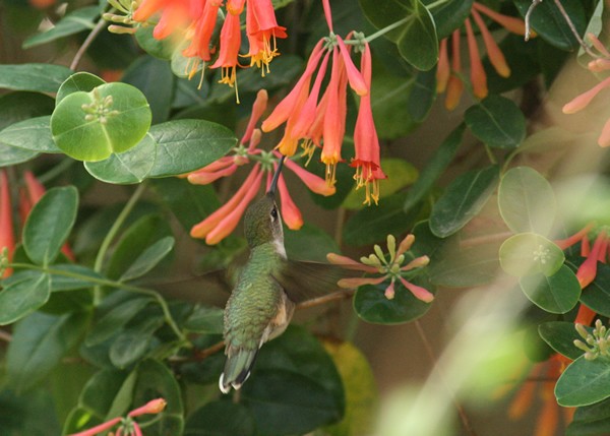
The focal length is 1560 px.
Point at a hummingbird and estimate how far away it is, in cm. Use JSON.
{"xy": [263, 290], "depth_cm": 56.5}
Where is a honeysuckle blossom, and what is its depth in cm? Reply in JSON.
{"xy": [252, 181], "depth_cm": 58.9}
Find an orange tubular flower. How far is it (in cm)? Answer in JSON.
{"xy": [367, 141], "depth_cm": 51.6}
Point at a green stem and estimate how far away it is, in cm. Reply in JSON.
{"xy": [111, 285], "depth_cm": 61.6}
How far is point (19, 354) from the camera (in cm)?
64.6
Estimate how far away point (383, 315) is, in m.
0.552
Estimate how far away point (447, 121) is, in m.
0.708
